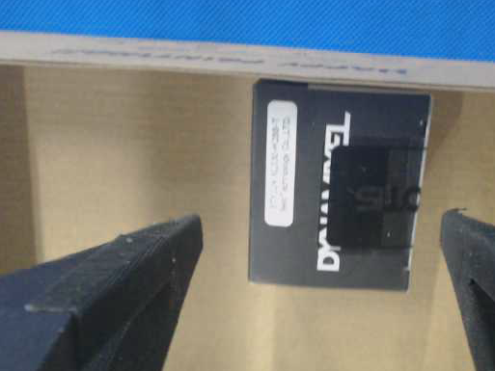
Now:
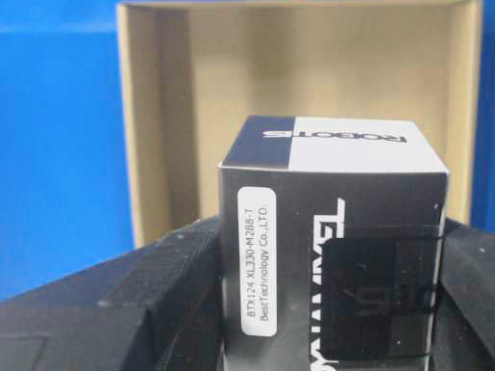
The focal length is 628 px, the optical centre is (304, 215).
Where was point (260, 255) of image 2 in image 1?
moved
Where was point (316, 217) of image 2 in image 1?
moved
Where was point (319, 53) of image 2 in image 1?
hidden
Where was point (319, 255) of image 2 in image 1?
moved
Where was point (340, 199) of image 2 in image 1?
moved
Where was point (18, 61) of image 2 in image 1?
out of view
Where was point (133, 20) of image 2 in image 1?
out of view
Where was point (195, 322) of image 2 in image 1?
on the gripper
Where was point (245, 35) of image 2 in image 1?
[133, 88]
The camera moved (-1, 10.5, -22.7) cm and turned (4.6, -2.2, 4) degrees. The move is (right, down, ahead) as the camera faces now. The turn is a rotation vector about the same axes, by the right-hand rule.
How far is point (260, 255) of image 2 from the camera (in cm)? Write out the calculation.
Same point in image 1: it moved, so can't triangulate
Depth by eye: about 12.7 cm
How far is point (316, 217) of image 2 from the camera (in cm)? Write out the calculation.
Same point in image 1: it moved, so can't triangulate
Depth by eye: about 12.3 cm
